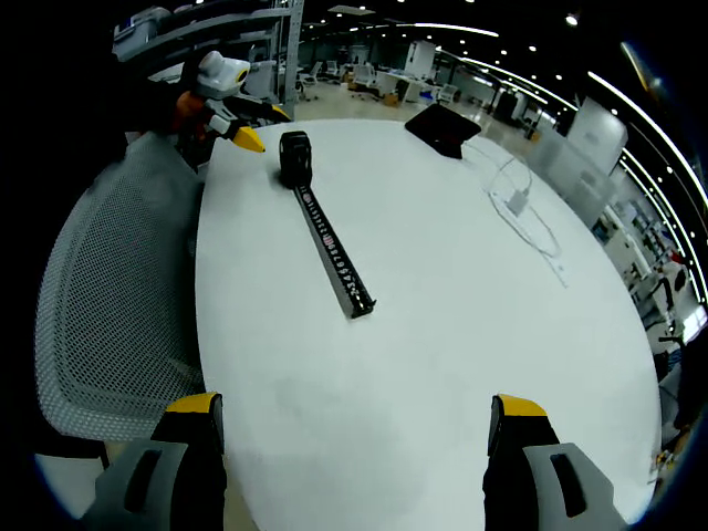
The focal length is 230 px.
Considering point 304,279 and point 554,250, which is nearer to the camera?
point 304,279

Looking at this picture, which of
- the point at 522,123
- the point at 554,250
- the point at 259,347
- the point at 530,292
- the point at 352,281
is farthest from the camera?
the point at 522,123

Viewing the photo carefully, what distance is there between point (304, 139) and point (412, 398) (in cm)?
38.4

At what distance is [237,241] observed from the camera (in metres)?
0.270

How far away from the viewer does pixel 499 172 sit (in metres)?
0.533

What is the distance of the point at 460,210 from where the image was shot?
0.372 meters

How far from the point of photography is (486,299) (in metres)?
0.273

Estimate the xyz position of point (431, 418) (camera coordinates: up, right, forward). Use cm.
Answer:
(-13.1, 7.2, 18.8)

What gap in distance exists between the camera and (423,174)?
42.4cm

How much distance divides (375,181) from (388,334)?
10.62 inches

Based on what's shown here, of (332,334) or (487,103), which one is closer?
(332,334)

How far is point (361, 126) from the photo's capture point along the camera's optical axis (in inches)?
21.31

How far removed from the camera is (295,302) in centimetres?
23.7

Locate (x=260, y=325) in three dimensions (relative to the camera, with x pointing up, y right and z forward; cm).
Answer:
(-4.5, -9.5, 21.7)

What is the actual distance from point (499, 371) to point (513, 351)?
0.039 meters

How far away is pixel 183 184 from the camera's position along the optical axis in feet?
0.995

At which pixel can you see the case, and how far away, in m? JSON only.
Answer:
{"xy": [293, 155], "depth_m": 0.323}

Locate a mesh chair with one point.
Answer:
(106, 321)

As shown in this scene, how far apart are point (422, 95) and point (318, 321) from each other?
510.5 centimetres
